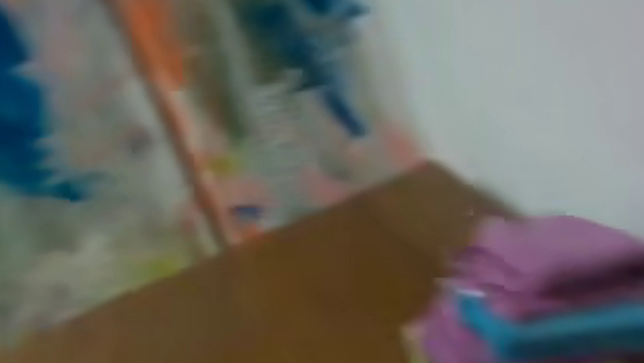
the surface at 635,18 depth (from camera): 523 mm
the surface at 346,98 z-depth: 1196 mm
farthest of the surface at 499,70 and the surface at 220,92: the surface at 220,92
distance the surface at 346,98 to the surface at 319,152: 116 mm
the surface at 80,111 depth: 1117 mm
